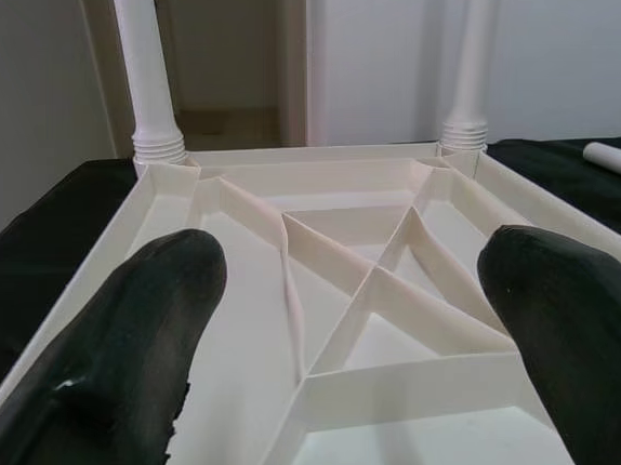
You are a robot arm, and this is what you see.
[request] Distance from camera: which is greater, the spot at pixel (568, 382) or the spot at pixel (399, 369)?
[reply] The spot at pixel (399, 369)
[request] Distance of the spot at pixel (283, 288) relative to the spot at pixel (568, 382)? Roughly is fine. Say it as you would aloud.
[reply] Twenty-three centimetres
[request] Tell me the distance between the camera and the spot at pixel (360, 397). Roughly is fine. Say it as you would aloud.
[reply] Twenty centimetres
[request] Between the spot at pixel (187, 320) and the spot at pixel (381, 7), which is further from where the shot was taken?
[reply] The spot at pixel (381, 7)
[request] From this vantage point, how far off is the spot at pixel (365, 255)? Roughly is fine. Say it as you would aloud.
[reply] Thirty-four centimetres
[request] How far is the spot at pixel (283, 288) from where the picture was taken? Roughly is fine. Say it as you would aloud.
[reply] Thirty centimetres
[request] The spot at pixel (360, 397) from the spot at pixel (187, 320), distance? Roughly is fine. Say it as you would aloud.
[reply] Fourteen centimetres
